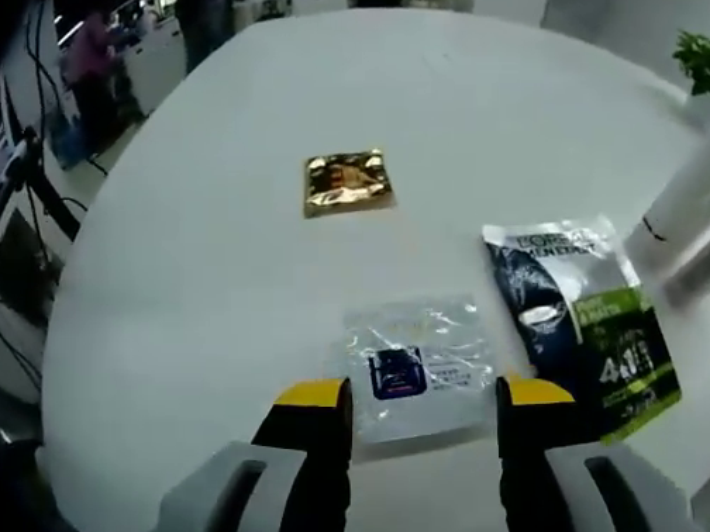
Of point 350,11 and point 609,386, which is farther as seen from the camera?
point 350,11

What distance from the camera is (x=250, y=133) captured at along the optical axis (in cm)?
27.0

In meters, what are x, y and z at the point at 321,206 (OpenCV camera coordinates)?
(-0.024, -0.041, 0.205)

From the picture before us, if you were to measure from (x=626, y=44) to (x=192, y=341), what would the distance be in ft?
10.135

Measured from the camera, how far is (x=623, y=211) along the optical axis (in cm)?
18.3

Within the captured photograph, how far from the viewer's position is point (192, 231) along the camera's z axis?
205mm

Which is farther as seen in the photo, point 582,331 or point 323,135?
point 323,135

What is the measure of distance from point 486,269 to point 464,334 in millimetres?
56

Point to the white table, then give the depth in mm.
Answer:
[428,89], 298 mm

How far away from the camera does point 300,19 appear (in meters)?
0.629

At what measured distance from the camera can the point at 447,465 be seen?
0.372ft

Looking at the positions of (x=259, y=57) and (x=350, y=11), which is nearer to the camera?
(x=259, y=57)

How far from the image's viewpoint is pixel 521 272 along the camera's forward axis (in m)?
0.159

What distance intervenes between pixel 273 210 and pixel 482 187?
156 millimetres

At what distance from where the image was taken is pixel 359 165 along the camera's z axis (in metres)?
0.226

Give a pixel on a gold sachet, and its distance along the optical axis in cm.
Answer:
[347,180], 21.7 cm

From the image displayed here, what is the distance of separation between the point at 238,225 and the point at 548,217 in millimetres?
227

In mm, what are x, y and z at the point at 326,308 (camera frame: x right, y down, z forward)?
(-16, 24, 164)

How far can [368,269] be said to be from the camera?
6.89 inches

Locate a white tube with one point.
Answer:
(703, 180)

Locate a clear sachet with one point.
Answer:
(419, 359)
